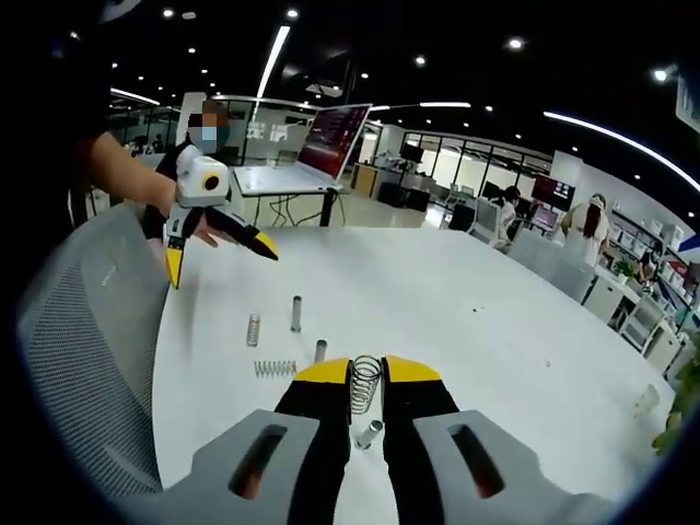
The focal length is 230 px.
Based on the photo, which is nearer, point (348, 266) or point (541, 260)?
point (348, 266)

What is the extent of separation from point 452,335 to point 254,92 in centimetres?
635.3

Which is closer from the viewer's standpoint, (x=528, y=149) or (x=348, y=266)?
(x=348, y=266)

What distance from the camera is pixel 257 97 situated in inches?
171.17

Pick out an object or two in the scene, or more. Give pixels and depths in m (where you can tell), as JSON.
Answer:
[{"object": "pin", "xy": [369, 434], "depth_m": 0.160}, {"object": "spring", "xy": [364, 383]}]

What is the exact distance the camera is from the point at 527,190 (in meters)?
4.373

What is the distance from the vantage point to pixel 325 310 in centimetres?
37.8

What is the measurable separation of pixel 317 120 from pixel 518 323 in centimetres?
89.3

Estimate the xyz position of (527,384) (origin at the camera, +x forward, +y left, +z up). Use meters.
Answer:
(0.270, -0.283, -0.214)

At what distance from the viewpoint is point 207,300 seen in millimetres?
321

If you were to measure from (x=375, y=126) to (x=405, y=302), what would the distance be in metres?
5.838

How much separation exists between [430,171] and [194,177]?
233.81 inches

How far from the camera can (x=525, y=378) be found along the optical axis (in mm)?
282

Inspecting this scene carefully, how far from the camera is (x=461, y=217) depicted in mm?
4442

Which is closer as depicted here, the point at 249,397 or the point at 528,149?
the point at 249,397

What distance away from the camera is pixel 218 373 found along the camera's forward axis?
0.215 meters

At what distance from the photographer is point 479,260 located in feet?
2.553

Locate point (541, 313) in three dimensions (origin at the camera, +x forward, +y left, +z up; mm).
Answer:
(503, -525, -160)
